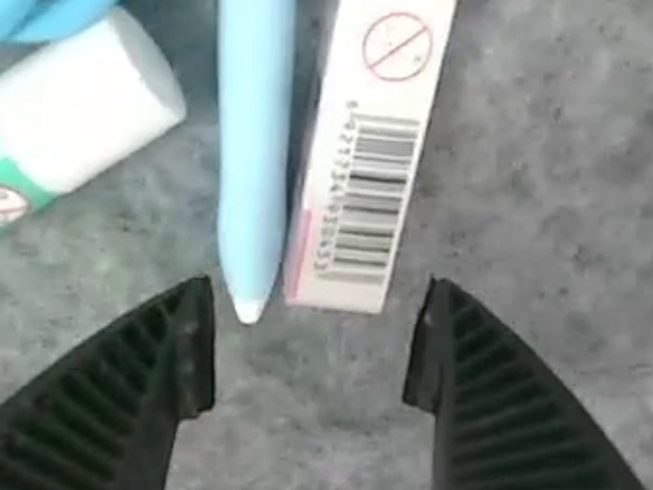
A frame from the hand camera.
Query: Range to the surface at [51, 272]?
Result: I'd say 148 millimetres.
Query: Is the surface at [576, 427] out past 60 millimetres from the camera?
Result: yes
Query: What's the depth to the surface at [160, 139]?
Result: Looks like 140 millimetres.
